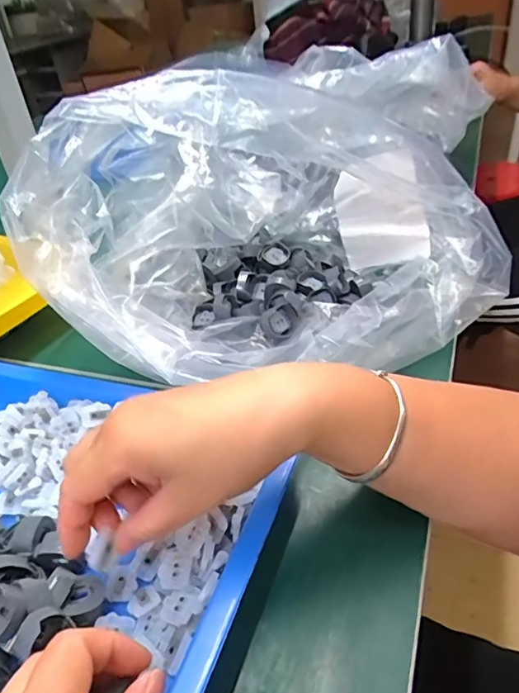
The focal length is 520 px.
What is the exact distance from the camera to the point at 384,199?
0.480m

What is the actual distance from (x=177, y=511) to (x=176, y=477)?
2.2cm

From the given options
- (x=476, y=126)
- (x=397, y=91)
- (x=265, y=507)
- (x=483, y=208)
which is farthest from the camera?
(x=476, y=126)

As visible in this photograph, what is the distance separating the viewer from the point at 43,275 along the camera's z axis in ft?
1.122

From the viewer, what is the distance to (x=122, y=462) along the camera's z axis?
0.234m

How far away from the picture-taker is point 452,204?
43.6 cm

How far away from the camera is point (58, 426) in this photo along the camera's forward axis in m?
0.379

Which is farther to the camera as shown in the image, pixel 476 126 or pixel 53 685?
pixel 476 126

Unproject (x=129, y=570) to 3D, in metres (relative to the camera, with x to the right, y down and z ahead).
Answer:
(-0.076, 0.131, 0.294)

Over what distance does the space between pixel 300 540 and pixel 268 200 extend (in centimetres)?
32.2

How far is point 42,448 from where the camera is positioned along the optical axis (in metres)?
0.365

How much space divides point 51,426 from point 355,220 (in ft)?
1.090

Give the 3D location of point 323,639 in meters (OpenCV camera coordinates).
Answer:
(0.033, 0.151, 0.261)

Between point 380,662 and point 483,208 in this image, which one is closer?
point 380,662

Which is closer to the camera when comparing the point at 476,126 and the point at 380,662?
the point at 380,662

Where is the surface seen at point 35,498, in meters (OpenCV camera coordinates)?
(-0.153, 0.104, 0.343)

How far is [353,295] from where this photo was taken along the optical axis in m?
0.482

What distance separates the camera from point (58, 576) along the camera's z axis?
0.913ft

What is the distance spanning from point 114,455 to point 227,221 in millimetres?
298

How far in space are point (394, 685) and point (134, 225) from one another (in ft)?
1.126

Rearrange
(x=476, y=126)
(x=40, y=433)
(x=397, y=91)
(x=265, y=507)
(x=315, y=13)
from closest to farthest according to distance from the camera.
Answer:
(x=265, y=507)
(x=40, y=433)
(x=397, y=91)
(x=476, y=126)
(x=315, y=13)

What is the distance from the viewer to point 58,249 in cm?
34.4

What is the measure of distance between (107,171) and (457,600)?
1.860ft
